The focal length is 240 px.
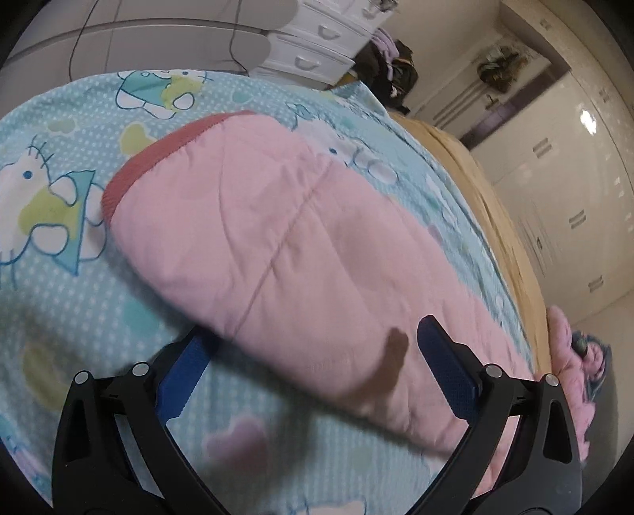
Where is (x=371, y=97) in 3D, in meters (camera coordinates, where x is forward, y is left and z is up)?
(0.367, -0.097, 0.279)

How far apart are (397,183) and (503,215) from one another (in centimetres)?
118.8

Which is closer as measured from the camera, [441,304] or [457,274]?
[441,304]

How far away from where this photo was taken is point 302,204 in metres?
0.127

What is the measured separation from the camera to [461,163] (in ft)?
2.259

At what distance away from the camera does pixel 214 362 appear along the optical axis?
9.4 centimetres

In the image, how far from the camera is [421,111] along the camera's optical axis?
253.9 centimetres

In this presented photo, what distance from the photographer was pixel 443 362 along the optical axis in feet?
0.273

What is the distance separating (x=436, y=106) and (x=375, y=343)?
3.232 metres

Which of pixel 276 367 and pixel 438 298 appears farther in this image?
pixel 438 298

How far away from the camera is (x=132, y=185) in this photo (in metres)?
0.077

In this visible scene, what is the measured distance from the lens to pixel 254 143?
0.422 feet

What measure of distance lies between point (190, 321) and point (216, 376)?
0.090ft

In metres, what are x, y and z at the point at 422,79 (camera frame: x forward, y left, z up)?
(2.107, -1.228, 2.003)

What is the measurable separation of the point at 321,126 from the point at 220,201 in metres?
0.186

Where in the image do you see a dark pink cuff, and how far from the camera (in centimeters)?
(159,159), 9.0 centimeters

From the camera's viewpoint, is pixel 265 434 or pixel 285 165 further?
pixel 285 165

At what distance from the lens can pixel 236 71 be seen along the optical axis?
69.1 cm
